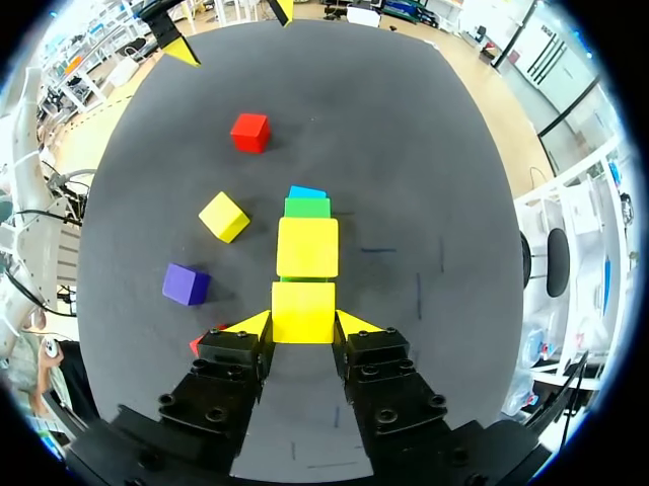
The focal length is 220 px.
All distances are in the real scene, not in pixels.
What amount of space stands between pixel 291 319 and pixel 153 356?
0.204 metres

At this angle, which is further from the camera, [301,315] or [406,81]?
[406,81]

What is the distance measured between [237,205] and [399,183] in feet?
0.557

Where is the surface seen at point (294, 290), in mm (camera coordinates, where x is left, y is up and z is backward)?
(8, -24, -95)

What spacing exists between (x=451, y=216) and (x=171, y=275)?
293mm

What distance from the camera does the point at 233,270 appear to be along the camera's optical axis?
18.8 centimetres

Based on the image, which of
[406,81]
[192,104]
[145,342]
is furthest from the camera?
[406,81]

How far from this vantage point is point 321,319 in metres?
0.093

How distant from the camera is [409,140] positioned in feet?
0.752

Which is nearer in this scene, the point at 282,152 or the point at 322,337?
the point at 322,337

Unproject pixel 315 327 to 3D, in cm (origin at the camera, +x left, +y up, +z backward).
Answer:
(-0.2, -4.2, -9.3)

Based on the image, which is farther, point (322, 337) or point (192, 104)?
point (192, 104)

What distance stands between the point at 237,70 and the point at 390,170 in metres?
0.284

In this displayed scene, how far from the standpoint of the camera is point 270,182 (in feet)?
0.683

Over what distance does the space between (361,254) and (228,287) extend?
127 millimetres

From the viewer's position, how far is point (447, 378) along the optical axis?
16.7cm

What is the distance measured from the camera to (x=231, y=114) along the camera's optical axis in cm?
22.8

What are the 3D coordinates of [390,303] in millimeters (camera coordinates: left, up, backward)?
(-75, -64, -187)

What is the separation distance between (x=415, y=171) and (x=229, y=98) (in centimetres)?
25.9

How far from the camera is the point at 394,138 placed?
8.99 inches

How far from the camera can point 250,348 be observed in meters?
0.069

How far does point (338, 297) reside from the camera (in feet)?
0.613

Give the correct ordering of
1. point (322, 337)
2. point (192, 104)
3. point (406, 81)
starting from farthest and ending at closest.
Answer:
point (406, 81)
point (192, 104)
point (322, 337)
